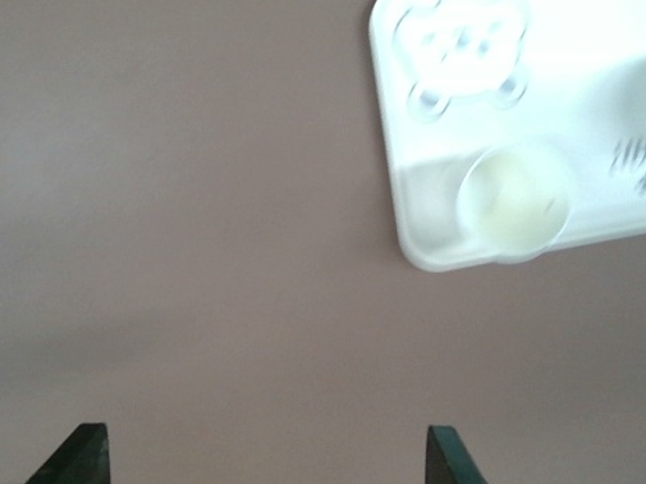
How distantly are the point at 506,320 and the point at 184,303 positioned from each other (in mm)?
270

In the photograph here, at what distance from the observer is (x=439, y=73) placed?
417mm

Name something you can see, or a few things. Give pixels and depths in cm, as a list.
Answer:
- tray (589, 38): 42.3 cm

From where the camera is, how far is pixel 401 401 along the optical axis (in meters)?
0.469

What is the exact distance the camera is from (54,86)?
398 millimetres

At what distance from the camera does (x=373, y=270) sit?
1.459 ft

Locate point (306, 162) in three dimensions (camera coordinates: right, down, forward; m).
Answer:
(-0.013, -0.063, 0.424)

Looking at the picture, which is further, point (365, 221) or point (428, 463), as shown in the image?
point (365, 221)

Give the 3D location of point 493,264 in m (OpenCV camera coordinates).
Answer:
(0.141, 0.019, 0.453)

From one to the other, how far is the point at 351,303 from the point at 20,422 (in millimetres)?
300

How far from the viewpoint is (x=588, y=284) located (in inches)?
18.21

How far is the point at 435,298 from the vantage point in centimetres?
45.4

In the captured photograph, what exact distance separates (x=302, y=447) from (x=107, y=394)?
0.174 m

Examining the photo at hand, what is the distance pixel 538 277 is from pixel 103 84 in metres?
0.380

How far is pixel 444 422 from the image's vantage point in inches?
18.72

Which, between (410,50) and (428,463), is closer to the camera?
(428,463)

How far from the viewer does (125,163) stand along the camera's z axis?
413 millimetres

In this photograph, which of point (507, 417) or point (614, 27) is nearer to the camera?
point (614, 27)
